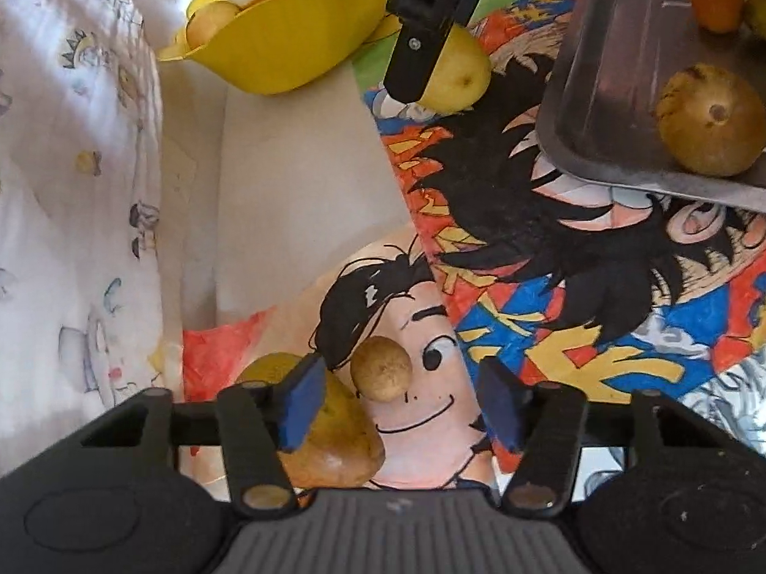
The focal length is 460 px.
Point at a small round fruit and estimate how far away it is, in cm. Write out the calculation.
Pixel: (380, 370)
Edge pixels: (364, 340), (396, 396)
Size in the image = sqrt((396 - 364)^2 + (396 - 340)^2) = 64 px
Physical size ≈ 2.7 cm
Depth = focal length * physical size / size in the image = 460 * 2.7 / 64 = 19.4 cm
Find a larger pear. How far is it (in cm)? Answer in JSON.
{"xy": [329, 436], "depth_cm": 15.6}
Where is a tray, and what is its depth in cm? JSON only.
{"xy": [609, 75], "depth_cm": 21.4}
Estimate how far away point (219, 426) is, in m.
0.080
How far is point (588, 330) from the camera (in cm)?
16.3
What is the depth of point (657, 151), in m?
0.182
